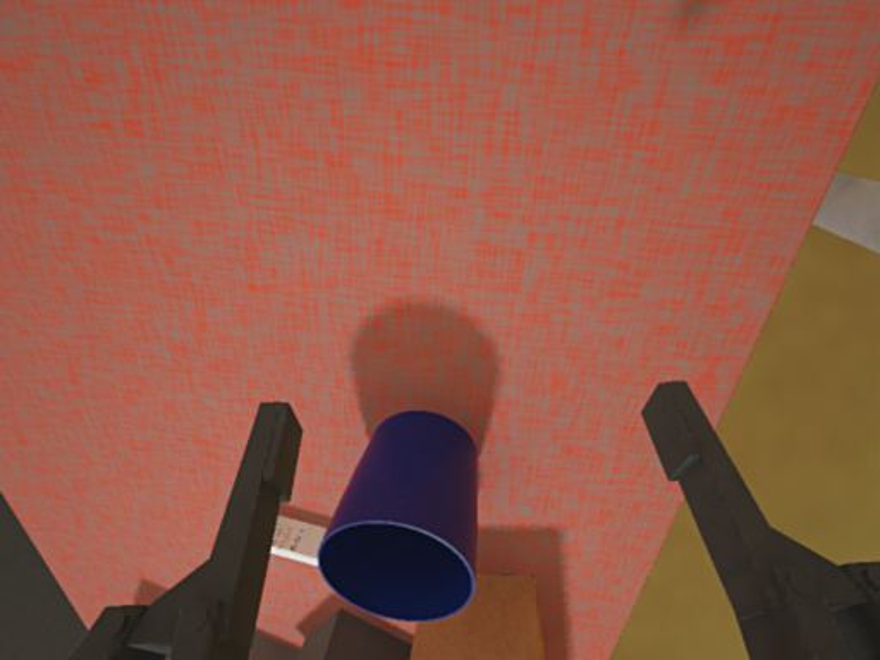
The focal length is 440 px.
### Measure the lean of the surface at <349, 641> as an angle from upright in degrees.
around 0 deg

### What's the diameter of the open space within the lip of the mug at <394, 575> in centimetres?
around 7.6 centimeters

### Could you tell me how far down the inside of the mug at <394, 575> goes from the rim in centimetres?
around 7.5 centimeters

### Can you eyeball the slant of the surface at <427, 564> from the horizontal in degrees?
around 88 deg

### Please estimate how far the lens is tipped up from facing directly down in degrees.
around 30 deg

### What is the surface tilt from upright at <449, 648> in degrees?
around 0 deg

